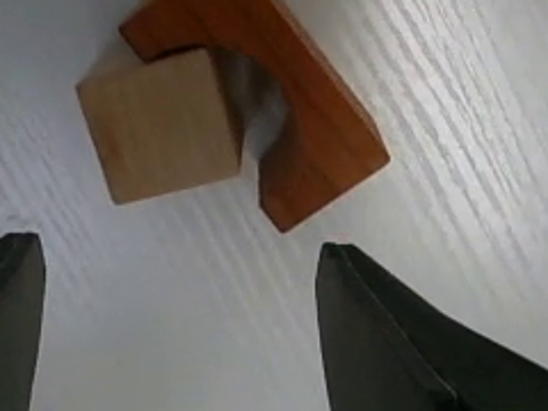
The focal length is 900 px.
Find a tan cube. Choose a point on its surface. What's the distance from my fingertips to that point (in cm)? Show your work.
Where the fingertips would meet: pixel (171, 269), depth ~ 14.9 cm
Tan cube: pixel (163, 122), depth ~ 19.7 cm
Ahead = object depth - fingertip depth = 19.7 - 14.9 = 4.8 cm
Right of the fingertips ~ -0.3 cm
Down from the fingertips ~ -2.5 cm
Straight-line distance = sqrt(ahead**2 + right**2 + down**2) = sqrt(4.8**2 + (-0.3)**2 + (-2.5)**2) = 5.4 cm
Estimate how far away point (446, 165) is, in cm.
22.6
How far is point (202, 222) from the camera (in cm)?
23.5
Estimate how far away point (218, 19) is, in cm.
19.0
